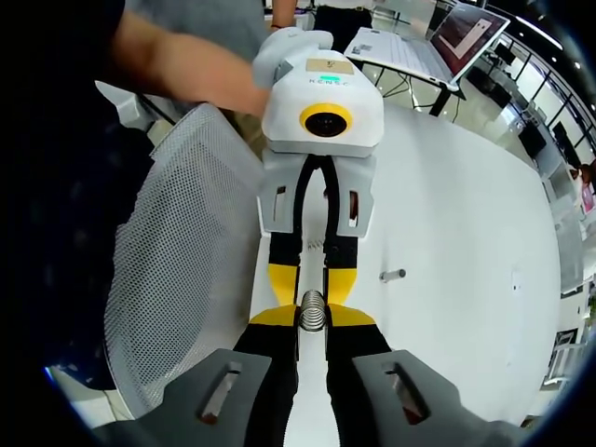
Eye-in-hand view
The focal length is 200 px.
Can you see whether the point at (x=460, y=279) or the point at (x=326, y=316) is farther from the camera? The point at (x=460, y=279).
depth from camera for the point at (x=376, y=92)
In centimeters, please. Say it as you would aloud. Eight centimetres.
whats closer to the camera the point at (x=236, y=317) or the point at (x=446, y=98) The point at (x=236, y=317).
